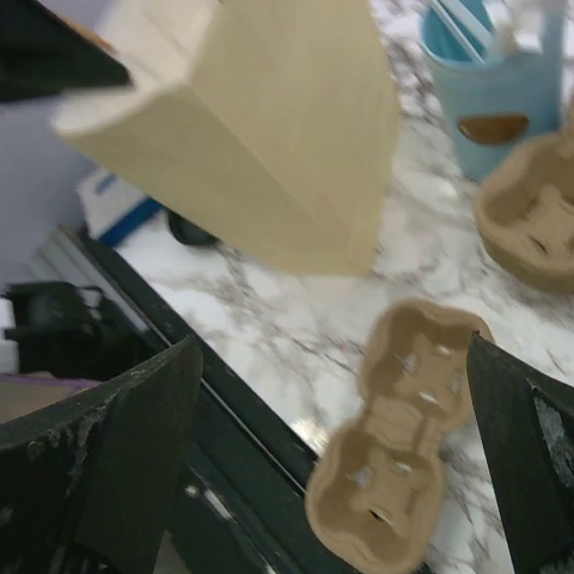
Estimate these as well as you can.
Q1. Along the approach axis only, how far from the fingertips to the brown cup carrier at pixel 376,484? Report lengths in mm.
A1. 50

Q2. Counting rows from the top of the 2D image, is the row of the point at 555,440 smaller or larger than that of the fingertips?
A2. larger

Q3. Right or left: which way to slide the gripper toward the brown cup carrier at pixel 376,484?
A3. right

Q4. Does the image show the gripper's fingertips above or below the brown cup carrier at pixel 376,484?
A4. above

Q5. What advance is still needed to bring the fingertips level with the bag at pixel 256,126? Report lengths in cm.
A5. 19.0

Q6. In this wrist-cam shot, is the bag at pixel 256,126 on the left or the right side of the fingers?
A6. left

